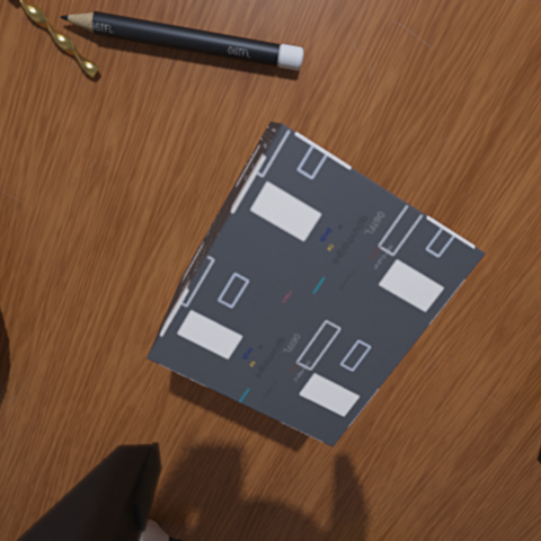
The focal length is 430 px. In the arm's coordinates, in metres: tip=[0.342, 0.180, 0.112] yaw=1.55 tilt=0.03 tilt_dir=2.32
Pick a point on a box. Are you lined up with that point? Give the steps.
Box: pixel (308, 289)
Going straight down, the gripper lands at: (304, 299)
Gap right in the image ≈ 0.001 m
Gap up in the image ≈ 0.004 m
Image right, in the arm's axes = (cos(yaw), sin(yaw)) = (cos(1.55), sin(1.55)) = (0.021, 1.000)
Image up, in the arm's axes = (-sin(yaw), cos(yaw)) = (-1.000, 0.021)
Move = gap right × image right + gap up × image up = 0.001 × (0.021, 1.000) + 0.004 × (-1.000, 0.021) = (-0.004, 0.001) m
Target = tip + move = (0.342, 0.180) + (-0.004, 0.001) = (0.338, 0.181) m
Distance to move = √((-0.004)² + 0.001²) = 0.004 m
Lined up (within 0.02 m)? 0.004 < 0.02, so yes
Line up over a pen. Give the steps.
Pen: pixel (188, 40)
Going straight down, the gripper lands at: (304, 299)
Gap right in the image ≈ -0.047 m
Gap up in the image ≈ 0.100 m
Image right, in the arm's axes = (cos(yaw), sin(yaw)) = (cos(1.55), sin(1.55)) = (0.021, 1.000)
Image up, in the arm's axes = (-sin(yaw), cos(yaw)) = (-1.000, 0.021)
Move = gap right × image right + gap up × image up = -0.047 × (0.021, 1.000) + 0.100 × (-1.000, 0.021) = (-0.101, -0.045) m
Target = tip + move = (0.342, 0.180) + (-0.101, -0.045) = (0.241, 0.135) m
Distance to move = √((-0.101)² + (-0.045)²) = 0.111 m
Already lined up (within 0.02 m)? 0.111 ≥ 0.02, so no
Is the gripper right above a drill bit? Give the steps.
Drill bit: pixel (60, 37)
Going straight down, the gripper lands at: (304, 299)
Gap right in the image ≈ -0.108 m
Gap up in the image ≈ 0.103 m
Image right, in the arm's axes = (cos(yaw), sin(yaw)) = (cos(1.55), sin(1.55)) = (0.021, 1.000)
Image up, in the arm's axes = (-sin(yaw), cos(yaw)) = (-1.000, 0.021)
Move = gap right × image right + gap up × image up = -0.108 × (0.021, 1.000) + 0.103 × (-1.000, 0.021) = (-0.105, -0.106) m
Target = tip + move = (0.342, 0.180) + (-0.105, -0.106) = (0.237, 0.074) m
Distance to move = √((-0.105)² + (-0.106)²) = 0.149 m
Lined up (within 0.02 m)? 0.149 ≥ 0.02, so no
